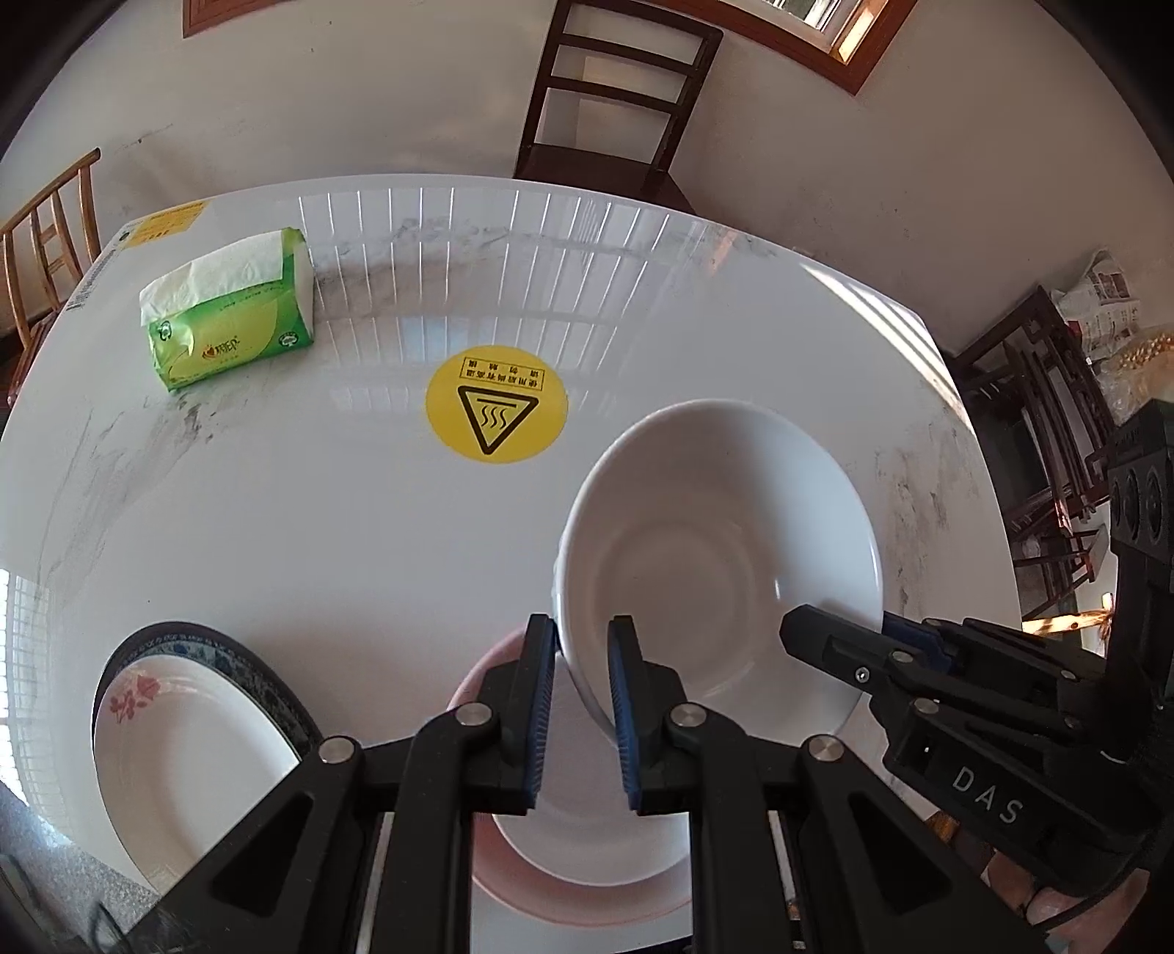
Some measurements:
- Which horizontal direction in the frame leads the green tissue pack to the round yellow warning sticker?
Options: left | right
- right
- The large white bowl seen at (723, 544) is the target. Which way does the round yellow warning sticker have to move in the image to reach it, right or left?
Options: right | left
- right
- In this photo, which way must the large white bowl seen at (723, 544) travel vertically to reach the green tissue pack: up or down?
Options: up | down
- up
- Which way does the round yellow warning sticker need to move relative to the camera to reach the large white bowl seen at (723, 544), farther or closer?
Options: closer | farther
- closer
- Is the round yellow warning sticker wider than 7 centimeters across?
Options: Yes | No
- Yes
